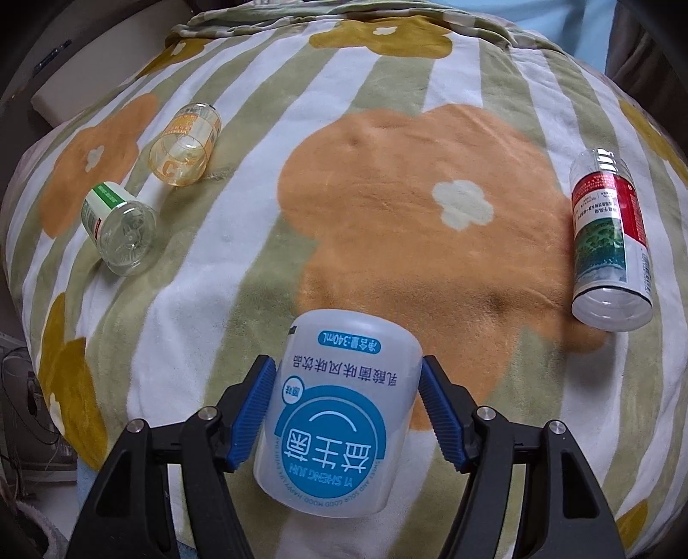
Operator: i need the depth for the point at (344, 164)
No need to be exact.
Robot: 7in
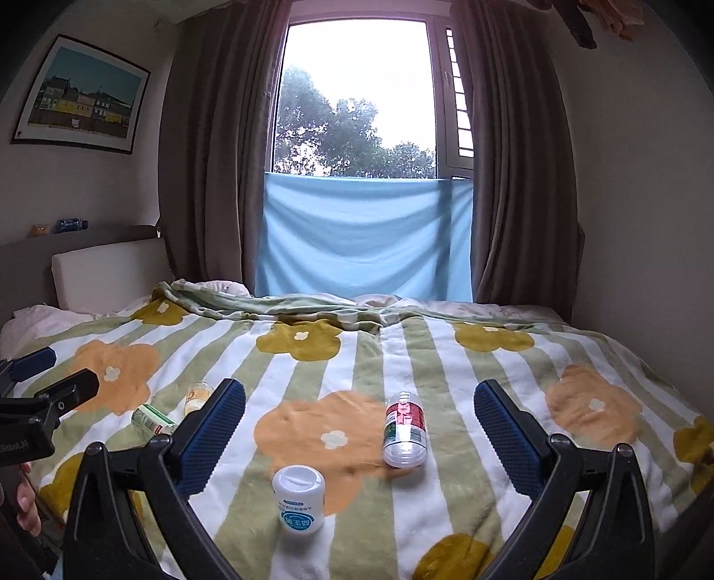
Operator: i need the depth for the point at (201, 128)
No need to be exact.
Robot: 37in
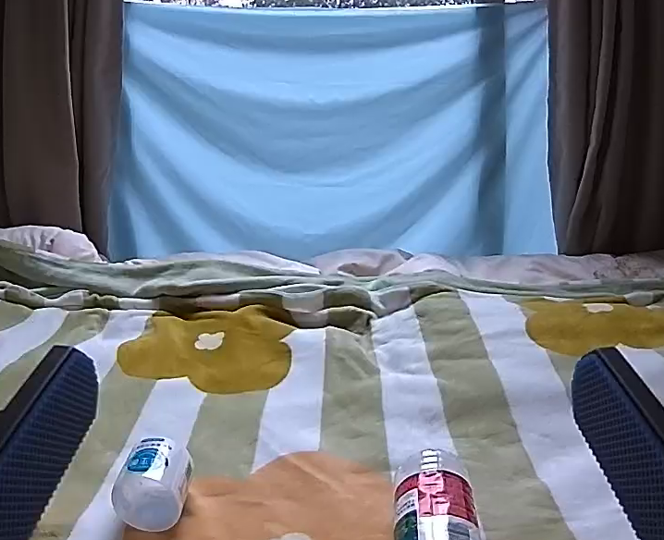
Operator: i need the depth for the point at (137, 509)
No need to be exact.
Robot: 17in
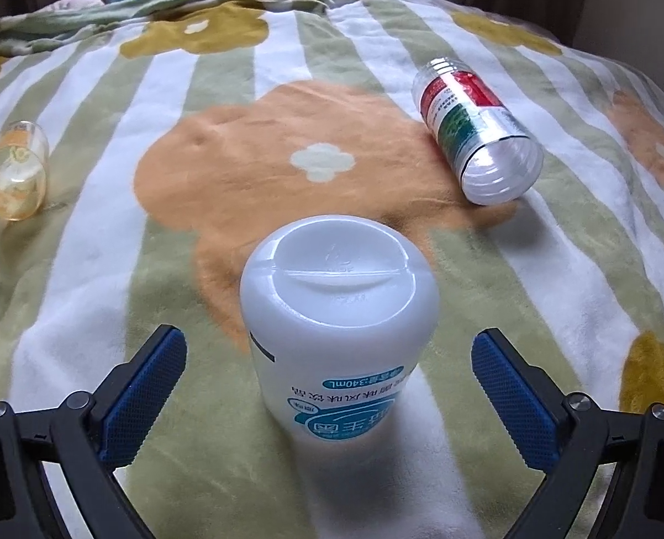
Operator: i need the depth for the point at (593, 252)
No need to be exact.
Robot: 8in
